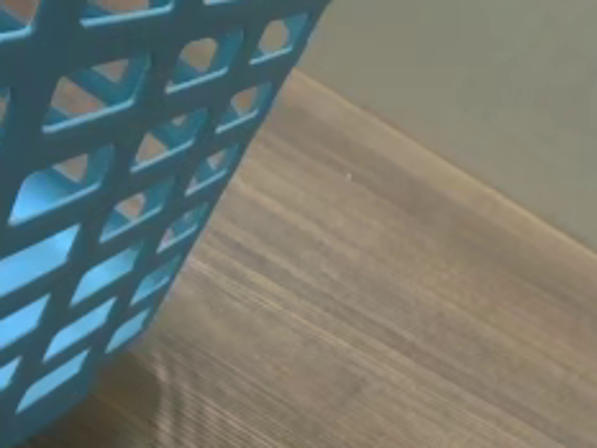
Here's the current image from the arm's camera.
Input: How far away does the spot at (x=585, y=390) sit from the point where this was shot?
Output: 17.7 inches
Input: Which is at less depth: the spot at (x=462, y=180) or the spot at (x=32, y=221)?
Output: the spot at (x=32, y=221)
Input: Which one's nearer, the spot at (x=119, y=96) or the spot at (x=526, y=285)?
Output: the spot at (x=119, y=96)
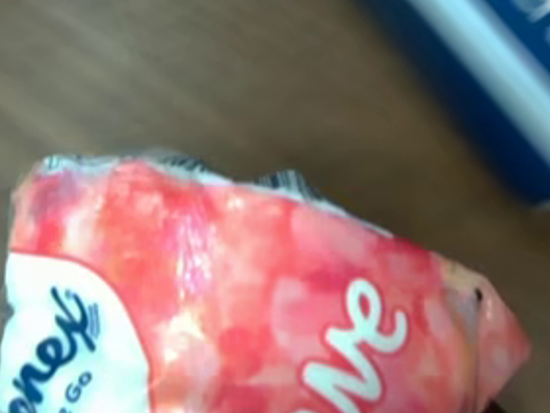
Input: How far away does the spot at (x=362, y=185) sit from the point where this was shot?
Output: 4.2 inches
Input: Which is at less depth: the spot at (x=527, y=44) or the spot at (x=193, y=58)?
Output: the spot at (x=527, y=44)
Input: Which one's nearer, the spot at (x=309, y=388) or the spot at (x=368, y=58)?
Output: the spot at (x=309, y=388)
